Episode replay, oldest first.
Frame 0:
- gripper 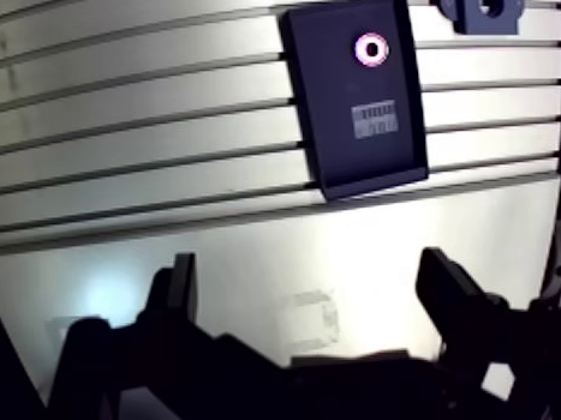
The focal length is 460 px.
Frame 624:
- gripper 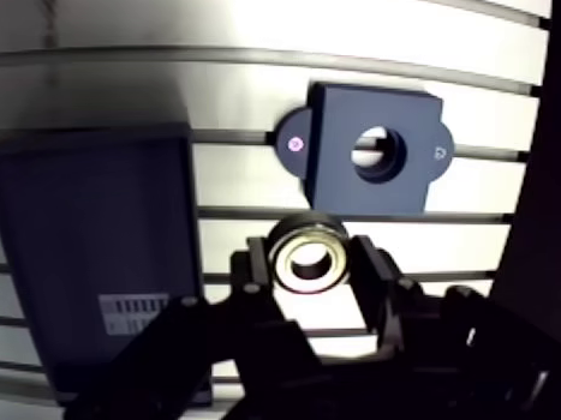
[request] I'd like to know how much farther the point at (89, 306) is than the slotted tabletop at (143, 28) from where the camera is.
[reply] about 62 millimeters
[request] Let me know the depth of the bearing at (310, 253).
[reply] about 179 millimeters
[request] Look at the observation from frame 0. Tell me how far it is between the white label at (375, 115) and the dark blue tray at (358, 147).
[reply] about 40 millimeters
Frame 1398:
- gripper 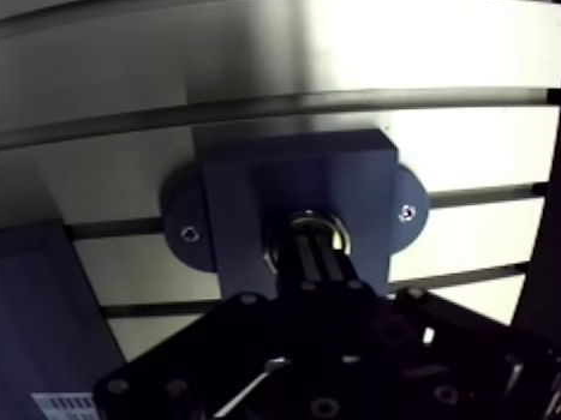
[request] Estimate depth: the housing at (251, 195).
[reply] about 175 millimeters
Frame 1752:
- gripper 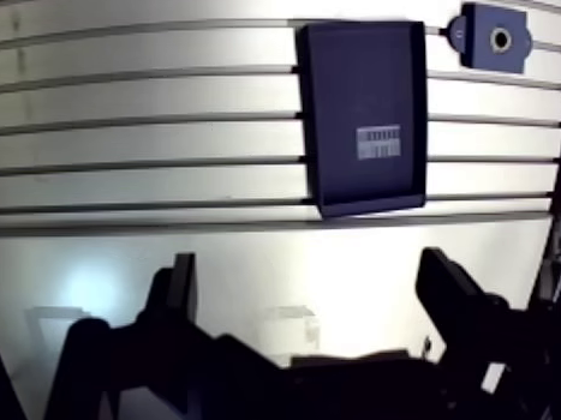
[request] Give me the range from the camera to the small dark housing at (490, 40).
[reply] about 454 millimeters
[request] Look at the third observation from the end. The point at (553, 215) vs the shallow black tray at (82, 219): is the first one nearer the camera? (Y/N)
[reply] N
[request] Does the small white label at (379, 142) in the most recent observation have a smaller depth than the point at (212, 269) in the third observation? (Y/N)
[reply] N
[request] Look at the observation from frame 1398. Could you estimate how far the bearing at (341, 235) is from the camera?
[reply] about 182 millimeters
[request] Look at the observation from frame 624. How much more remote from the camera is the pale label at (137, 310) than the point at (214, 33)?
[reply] about 61 millimeters
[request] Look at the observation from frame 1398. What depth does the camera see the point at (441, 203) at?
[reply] about 217 millimeters
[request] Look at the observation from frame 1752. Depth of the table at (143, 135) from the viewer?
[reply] about 477 millimeters
